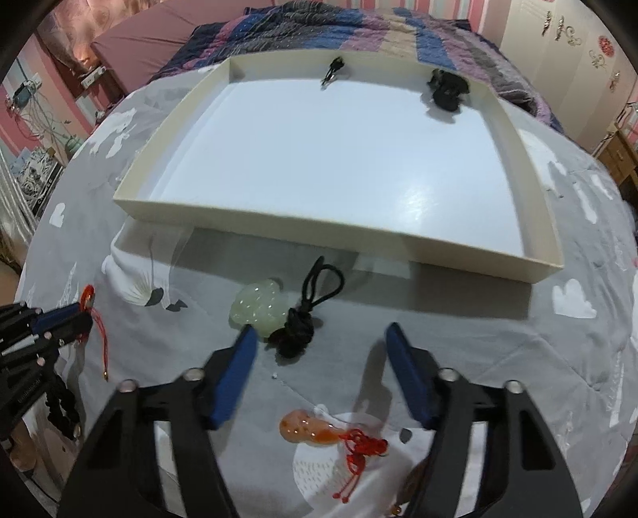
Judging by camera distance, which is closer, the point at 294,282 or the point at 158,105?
the point at 294,282

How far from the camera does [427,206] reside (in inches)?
6.17

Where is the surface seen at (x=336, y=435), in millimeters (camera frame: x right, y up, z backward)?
(9, -89, -103)

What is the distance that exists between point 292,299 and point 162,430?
0.128 metres

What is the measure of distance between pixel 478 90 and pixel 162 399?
0.368 metres

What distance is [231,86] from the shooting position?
237mm

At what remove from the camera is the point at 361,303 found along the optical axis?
135 millimetres

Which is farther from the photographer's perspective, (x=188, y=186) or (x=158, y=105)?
(x=158, y=105)

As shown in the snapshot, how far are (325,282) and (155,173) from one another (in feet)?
0.594

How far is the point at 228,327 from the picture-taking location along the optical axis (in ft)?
0.436

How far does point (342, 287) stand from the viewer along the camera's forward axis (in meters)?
0.139

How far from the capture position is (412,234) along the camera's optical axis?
111 millimetres

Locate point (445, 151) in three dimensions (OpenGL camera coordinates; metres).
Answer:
(0.108, 0.095, -0.176)

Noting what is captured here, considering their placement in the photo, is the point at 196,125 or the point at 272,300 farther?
the point at 196,125

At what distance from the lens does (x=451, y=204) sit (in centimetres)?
15.7

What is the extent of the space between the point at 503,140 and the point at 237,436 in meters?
0.324

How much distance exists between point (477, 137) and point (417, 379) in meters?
0.235

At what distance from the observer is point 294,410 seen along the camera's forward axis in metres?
0.114

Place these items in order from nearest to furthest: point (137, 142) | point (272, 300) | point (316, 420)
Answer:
point (316, 420) → point (272, 300) → point (137, 142)

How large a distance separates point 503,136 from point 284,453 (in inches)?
12.37

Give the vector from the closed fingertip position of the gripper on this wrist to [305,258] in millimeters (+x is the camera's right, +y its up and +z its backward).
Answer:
(-10, 39, -17)

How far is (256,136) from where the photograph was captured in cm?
19.1

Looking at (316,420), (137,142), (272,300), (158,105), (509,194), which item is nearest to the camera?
(316,420)

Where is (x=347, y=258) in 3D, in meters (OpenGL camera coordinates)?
(0.016, 0.002, -0.145)

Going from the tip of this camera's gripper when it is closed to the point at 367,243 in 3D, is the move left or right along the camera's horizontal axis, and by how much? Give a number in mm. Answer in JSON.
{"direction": "right", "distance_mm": 25}

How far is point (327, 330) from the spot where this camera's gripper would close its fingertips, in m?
0.004

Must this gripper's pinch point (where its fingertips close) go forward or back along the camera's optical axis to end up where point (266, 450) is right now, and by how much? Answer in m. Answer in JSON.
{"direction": "back", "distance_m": 0.024}
